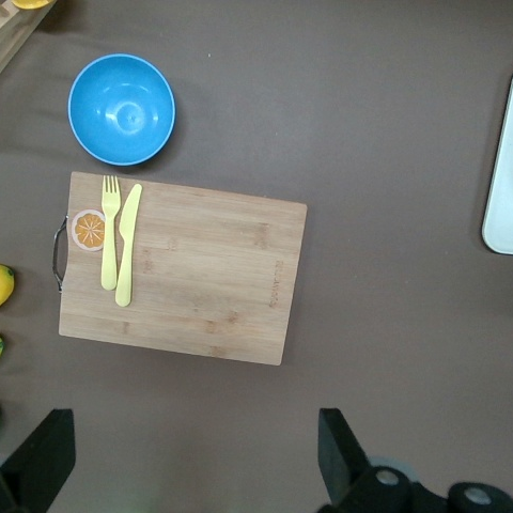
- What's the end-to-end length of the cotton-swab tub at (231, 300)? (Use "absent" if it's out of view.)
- absent
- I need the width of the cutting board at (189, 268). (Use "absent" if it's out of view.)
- approx. 23.6 cm
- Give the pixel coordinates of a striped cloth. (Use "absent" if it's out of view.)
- absent
